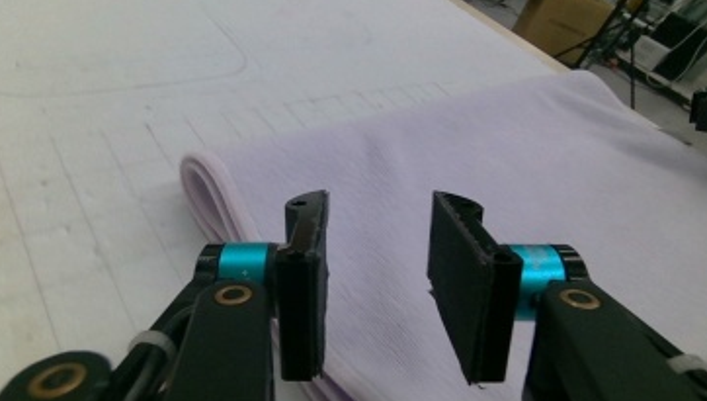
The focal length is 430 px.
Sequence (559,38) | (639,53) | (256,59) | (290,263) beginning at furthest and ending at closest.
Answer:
(639,53)
(559,38)
(256,59)
(290,263)

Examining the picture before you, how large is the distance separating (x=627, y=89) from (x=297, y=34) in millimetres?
2876

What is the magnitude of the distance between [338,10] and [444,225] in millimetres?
332

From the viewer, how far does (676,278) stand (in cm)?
24.7

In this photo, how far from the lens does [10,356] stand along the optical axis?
114 mm

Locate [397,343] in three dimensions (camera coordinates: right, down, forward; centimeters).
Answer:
(1.6, 5.4, 16.0)

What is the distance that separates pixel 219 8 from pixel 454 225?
0.29 metres

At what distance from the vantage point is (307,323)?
7.8cm

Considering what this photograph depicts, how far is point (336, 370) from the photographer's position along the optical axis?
0.12 m

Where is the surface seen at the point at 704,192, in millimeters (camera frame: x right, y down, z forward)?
(266, -6, 329)

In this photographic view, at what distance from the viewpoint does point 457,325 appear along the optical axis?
89mm

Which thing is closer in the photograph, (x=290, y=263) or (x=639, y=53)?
(x=290, y=263)

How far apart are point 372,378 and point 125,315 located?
0.08 m

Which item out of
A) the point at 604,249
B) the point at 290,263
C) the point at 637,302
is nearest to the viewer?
the point at 290,263

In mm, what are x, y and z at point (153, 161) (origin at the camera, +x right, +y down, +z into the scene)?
(-88, -17, 183)

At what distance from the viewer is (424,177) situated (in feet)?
0.79

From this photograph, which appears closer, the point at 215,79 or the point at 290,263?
the point at 290,263

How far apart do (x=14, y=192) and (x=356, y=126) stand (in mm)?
162

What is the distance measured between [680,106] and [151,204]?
10.956 feet

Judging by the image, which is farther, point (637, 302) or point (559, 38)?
point (559, 38)

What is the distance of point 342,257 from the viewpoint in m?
0.18

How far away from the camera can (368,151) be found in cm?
23.4

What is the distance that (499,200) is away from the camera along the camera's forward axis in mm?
250
